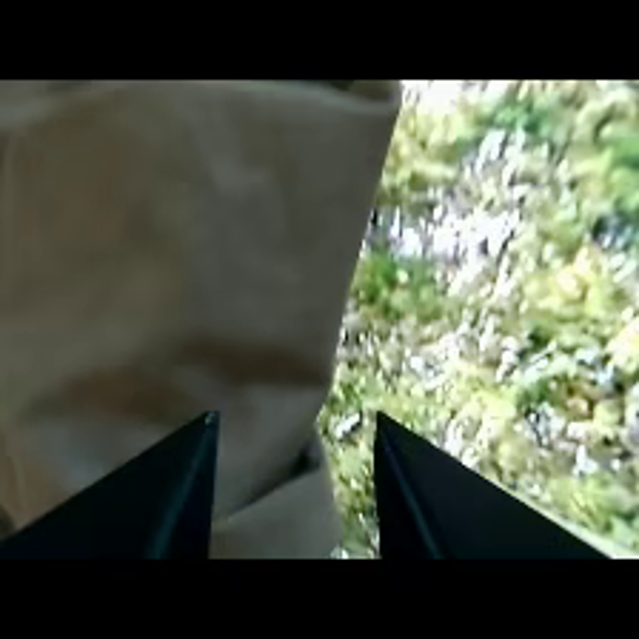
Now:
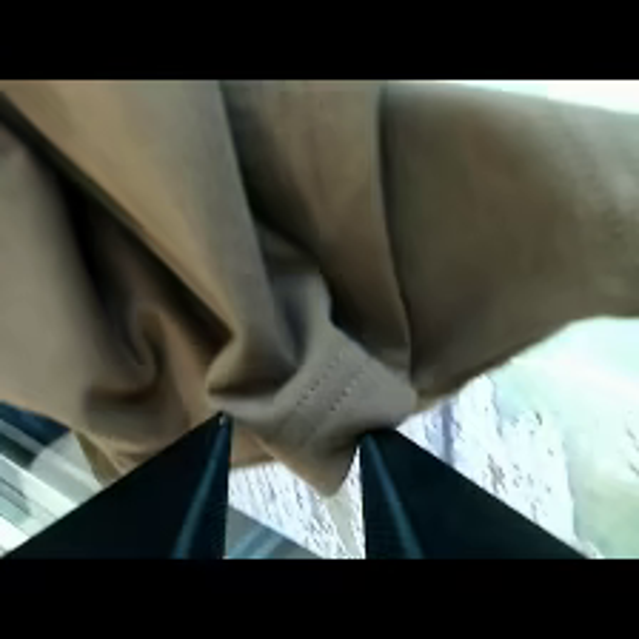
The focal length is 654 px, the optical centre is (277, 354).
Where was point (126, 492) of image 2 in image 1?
on the gripper
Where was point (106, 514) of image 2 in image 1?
on the gripper
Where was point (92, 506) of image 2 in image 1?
on the gripper
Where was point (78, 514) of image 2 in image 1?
on the gripper
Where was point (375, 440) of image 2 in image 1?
on the gripper
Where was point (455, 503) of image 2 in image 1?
on the gripper
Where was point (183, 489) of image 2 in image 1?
on the gripper
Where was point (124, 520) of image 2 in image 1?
on the gripper
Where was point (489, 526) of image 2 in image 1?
on the gripper
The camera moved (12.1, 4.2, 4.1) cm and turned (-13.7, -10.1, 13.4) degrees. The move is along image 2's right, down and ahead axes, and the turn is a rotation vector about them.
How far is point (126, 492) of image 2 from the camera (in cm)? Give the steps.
Match in image 1: it moves with the camera, so can't triangulate
Estimated depth ≈ 11.8 cm
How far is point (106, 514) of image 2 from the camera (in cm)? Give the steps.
Match in image 1: it moves with the camera, so can't triangulate
Estimated depth ≈ 10.9 cm
